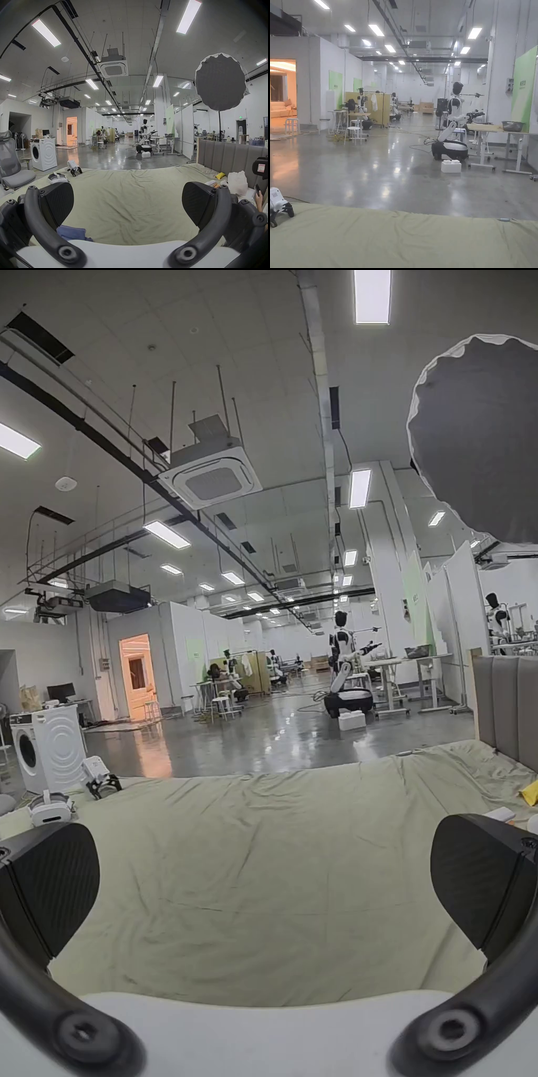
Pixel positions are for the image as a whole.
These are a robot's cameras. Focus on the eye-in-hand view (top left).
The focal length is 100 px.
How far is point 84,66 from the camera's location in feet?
15.346

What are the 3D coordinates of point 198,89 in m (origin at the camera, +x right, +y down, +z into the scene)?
(0.877, -0.593, 1.075)

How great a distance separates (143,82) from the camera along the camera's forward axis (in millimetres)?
6861

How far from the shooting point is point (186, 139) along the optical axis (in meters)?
3.211

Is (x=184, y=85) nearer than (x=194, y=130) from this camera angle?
No

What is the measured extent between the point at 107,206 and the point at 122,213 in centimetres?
12.2

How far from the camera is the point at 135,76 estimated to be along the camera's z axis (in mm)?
6344

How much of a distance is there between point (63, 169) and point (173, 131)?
3985 mm

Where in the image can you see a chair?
[9,162]

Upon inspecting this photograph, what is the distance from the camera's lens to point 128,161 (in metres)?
3.347

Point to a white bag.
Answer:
(237,183)

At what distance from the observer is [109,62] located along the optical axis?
2.681m

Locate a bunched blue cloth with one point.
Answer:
(71, 233)

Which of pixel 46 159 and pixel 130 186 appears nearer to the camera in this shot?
pixel 130 186

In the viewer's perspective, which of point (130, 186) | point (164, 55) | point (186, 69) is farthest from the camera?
point (186, 69)

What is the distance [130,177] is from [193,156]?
2.538m

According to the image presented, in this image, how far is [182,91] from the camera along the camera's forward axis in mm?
7162

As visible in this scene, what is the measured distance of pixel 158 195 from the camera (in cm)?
65.7

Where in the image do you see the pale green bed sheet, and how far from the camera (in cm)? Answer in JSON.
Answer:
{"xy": [127, 195], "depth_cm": 66.3}

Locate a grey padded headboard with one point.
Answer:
(232, 155)

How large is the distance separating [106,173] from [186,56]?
640.2 cm

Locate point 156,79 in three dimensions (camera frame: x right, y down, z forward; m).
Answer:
(1.116, -2.577, 4.172)
